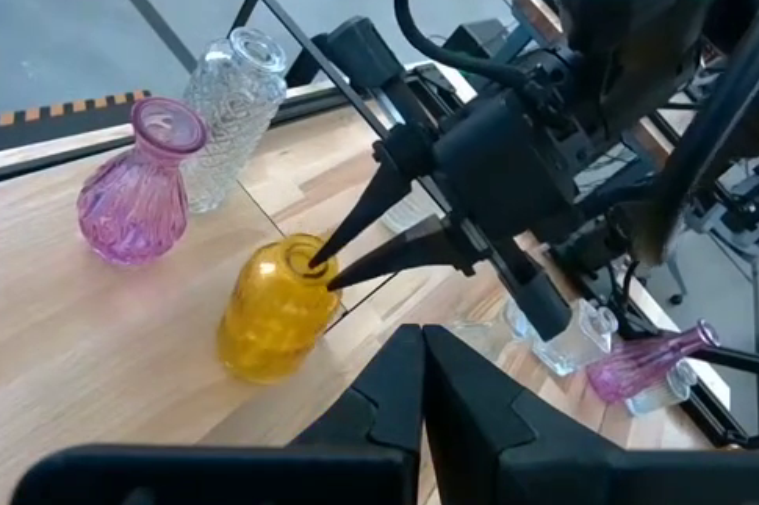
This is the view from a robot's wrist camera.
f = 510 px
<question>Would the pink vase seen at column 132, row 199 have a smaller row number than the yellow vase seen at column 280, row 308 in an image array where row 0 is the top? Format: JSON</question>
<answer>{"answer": "yes"}</answer>
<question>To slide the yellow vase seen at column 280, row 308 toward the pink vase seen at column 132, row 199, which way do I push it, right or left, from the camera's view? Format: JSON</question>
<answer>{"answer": "left"}</answer>
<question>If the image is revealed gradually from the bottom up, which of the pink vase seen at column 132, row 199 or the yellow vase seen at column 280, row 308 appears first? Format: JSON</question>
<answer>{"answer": "the yellow vase"}</answer>
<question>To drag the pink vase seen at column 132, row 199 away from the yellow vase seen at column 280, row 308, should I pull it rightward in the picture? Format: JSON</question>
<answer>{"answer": "no"}</answer>
